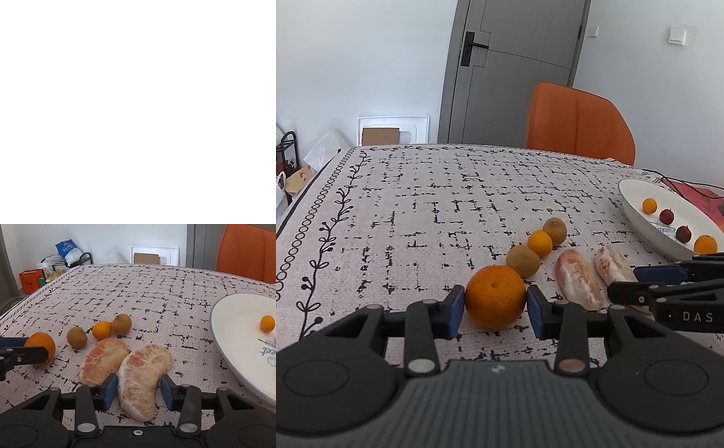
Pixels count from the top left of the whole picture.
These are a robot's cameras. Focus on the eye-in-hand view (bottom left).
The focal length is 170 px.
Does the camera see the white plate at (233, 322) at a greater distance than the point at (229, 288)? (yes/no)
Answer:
No
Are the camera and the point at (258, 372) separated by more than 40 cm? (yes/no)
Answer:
No
